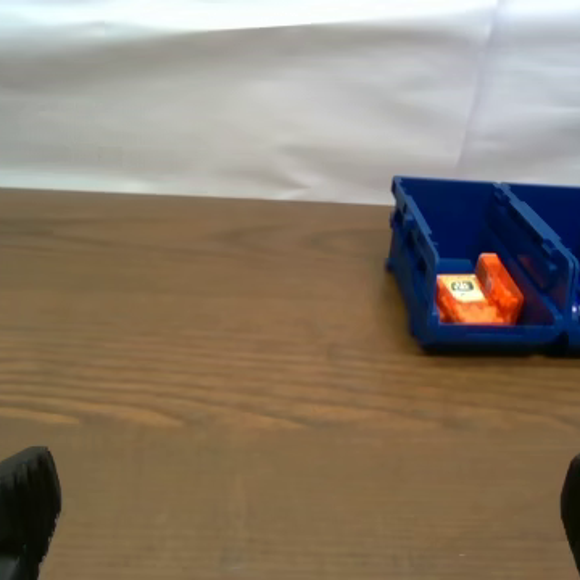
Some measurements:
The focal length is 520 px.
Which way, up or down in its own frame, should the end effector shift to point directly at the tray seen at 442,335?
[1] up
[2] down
2
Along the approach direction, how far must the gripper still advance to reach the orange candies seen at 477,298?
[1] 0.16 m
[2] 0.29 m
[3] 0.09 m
2
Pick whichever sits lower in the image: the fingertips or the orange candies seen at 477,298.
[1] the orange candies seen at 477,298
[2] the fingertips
2
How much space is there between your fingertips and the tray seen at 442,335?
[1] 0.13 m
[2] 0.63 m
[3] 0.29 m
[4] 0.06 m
3
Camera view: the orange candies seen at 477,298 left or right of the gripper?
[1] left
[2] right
2
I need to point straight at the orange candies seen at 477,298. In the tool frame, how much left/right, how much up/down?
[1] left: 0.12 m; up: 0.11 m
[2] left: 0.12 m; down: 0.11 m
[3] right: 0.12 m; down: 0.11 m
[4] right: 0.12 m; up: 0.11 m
3
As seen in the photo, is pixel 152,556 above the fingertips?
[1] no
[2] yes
1
